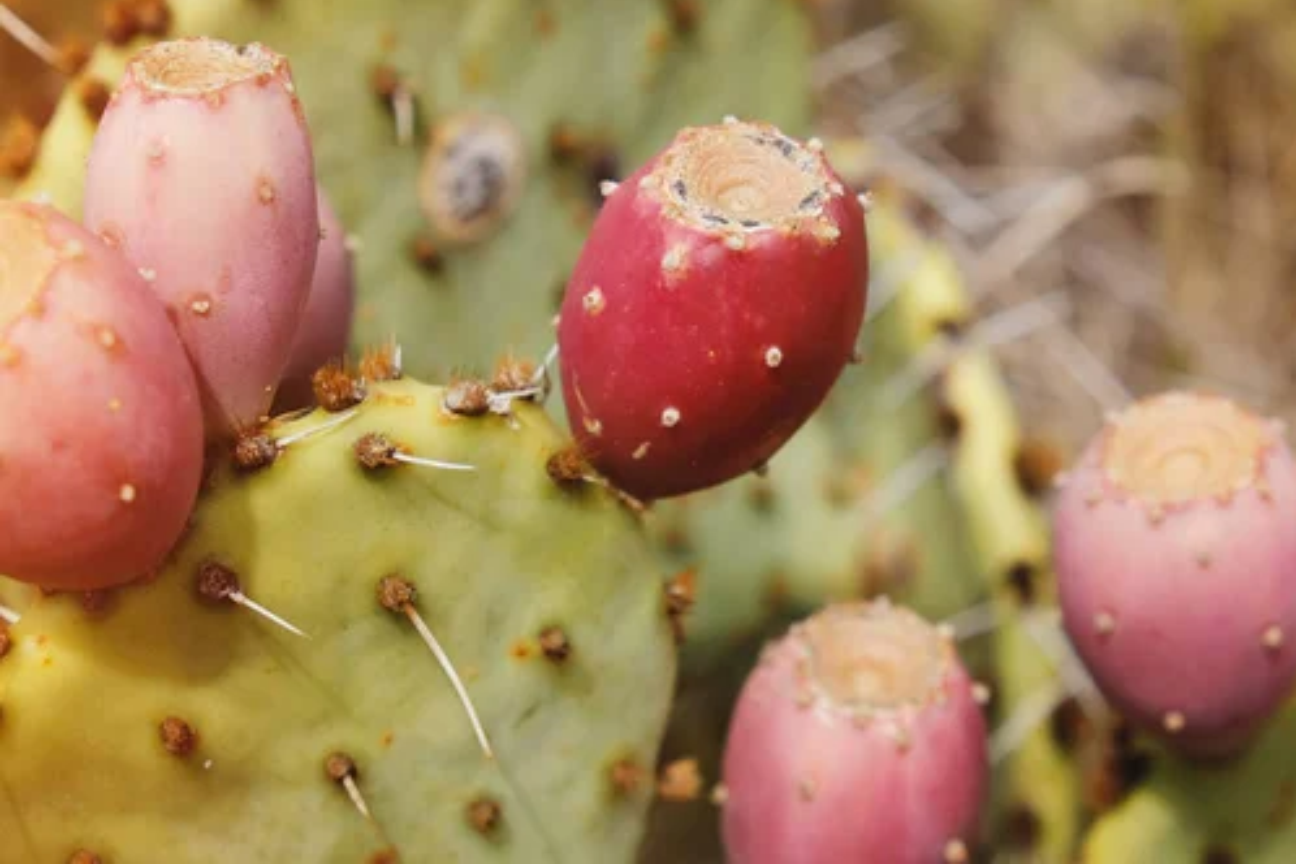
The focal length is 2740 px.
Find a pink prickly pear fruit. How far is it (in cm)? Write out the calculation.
Position in the image: (214, 212)
Edge pixels: (183, 40), (251, 425)
Span in the image = √((251 − 183)² + (425 − 40)²) = 391 px
Actual span ≈ 6.2 cm
Depth = focal length × actual span / span in the image = 2740 × 6.2 / 391 = 43.4 cm
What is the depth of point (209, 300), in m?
0.44
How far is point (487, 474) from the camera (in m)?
0.46
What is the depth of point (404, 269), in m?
0.58
